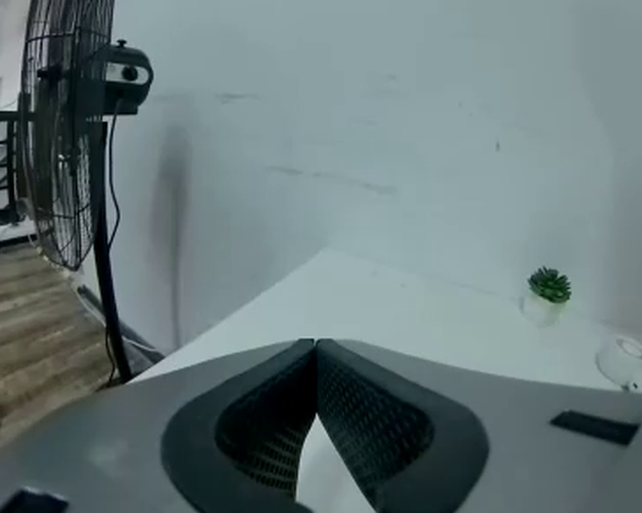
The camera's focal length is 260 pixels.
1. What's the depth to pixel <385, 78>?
Around 15.5 inches.
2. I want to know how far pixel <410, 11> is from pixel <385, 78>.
Just about 5.4 inches.
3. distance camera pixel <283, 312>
Depth: 12.0 inches.
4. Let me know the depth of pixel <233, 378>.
I'd estimate 3.2 inches.
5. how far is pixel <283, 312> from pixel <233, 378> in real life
Best guess: 8.9 inches.
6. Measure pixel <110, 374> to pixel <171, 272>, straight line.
About 22.6 inches.
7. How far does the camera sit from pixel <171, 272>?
Roughly 29.6 inches from the viewpoint.
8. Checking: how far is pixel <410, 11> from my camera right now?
It's 13.2 inches away.
